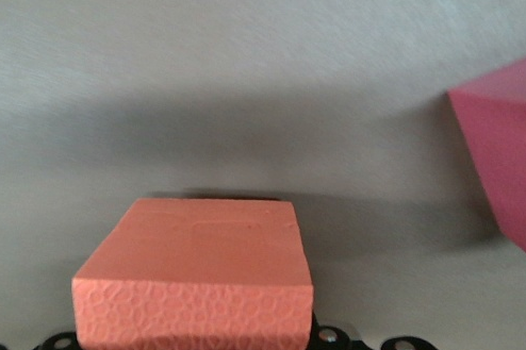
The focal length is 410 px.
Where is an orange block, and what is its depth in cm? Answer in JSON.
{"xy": [193, 298], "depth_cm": 9.7}
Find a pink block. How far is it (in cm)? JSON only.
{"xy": [514, 112], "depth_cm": 10.1}
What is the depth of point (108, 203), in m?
0.180
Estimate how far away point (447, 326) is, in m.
0.163
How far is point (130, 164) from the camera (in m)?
0.175
